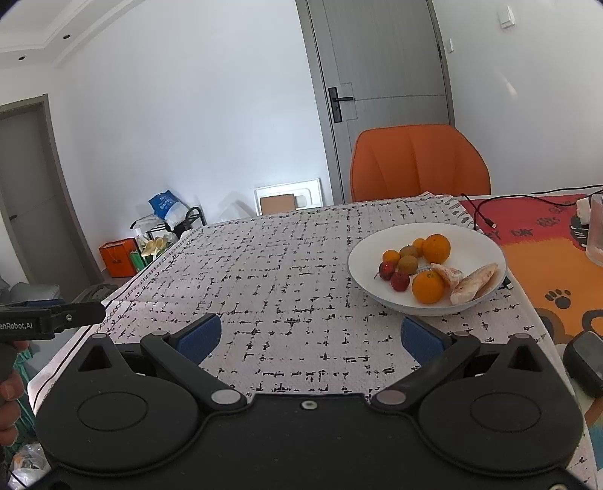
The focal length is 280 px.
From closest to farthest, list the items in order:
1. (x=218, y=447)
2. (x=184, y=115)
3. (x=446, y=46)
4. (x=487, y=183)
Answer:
1. (x=218, y=447)
2. (x=487, y=183)
3. (x=446, y=46)
4. (x=184, y=115)

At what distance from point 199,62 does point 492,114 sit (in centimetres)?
184.7

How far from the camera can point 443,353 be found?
73 mm

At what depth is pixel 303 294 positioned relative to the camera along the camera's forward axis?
1.229 feet

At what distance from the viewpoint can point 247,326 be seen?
1.100ft

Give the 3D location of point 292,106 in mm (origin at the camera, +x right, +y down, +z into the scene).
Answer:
(-110, -921, 1661)

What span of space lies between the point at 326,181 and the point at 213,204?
0.88 m

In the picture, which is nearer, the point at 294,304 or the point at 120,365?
the point at 120,365

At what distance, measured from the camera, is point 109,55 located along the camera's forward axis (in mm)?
1483

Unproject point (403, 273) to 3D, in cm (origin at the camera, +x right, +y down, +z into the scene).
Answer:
(11.6, 3.0, 33.3)

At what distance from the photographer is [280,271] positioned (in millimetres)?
441

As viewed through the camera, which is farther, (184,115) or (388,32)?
(184,115)

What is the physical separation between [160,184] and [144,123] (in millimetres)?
534

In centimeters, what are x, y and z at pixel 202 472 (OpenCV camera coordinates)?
(-1.8, 3.8, 3.4)

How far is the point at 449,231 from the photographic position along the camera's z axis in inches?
15.23

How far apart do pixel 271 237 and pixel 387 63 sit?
1556 mm

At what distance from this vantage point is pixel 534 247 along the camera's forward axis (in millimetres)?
360

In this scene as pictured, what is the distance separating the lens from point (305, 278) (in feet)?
1.35

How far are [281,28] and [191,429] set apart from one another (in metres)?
2.01

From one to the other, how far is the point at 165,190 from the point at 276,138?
1.01m

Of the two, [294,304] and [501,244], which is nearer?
[294,304]

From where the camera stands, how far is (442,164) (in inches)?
32.89

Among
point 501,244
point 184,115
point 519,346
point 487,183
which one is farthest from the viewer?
point 184,115
